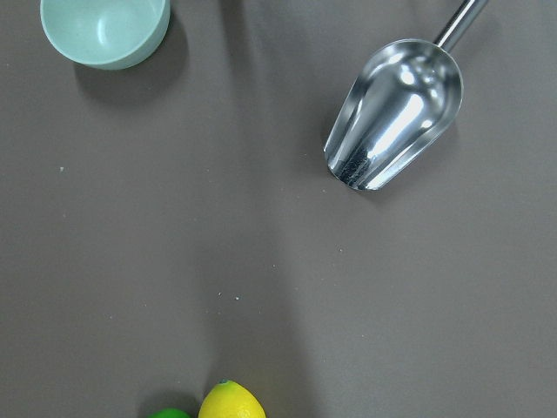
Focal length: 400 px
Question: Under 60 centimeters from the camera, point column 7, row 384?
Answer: Yes

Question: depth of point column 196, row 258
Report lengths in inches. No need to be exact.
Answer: About 17 inches

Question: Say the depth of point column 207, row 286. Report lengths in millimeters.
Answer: About 424 millimeters

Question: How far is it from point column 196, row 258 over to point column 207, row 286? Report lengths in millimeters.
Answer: About 32 millimeters

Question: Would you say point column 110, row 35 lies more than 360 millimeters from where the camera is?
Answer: Yes

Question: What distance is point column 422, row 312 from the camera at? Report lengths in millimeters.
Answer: About 395 millimeters

